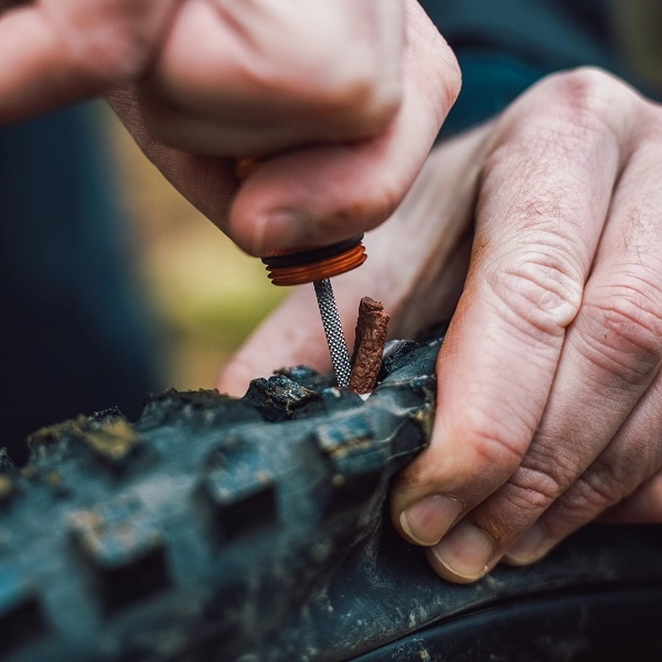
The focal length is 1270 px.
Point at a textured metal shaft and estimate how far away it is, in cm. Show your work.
Position in the image: (333, 331)
Endpoints: (321, 280), (345, 385)
Size in pixels = sqrt((345 - 321)^2 + (385 - 280)^2) = 108 px
Physical size ≈ 2.3 cm
Depth = focal length * physical size / size in pixels = 1270 * 2.3 / 108 = 27.0 cm
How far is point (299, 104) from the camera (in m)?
0.210
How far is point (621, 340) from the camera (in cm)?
27.2
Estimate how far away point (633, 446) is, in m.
0.286
